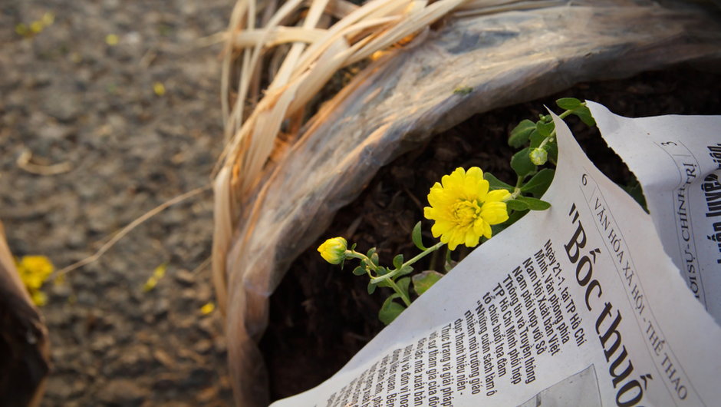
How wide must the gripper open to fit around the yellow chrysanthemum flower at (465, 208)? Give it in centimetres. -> Best guess: 3.1 centimetres.
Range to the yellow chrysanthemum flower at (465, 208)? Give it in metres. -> It's about 0.359 metres away.
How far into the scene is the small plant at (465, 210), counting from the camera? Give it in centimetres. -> The small plant at (465, 210) sits about 35.9 centimetres away.
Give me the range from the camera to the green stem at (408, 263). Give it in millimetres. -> Roughly 376 millimetres from the viewpoint.
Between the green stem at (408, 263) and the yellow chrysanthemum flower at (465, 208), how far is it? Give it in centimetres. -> Looks like 3.4 centimetres.
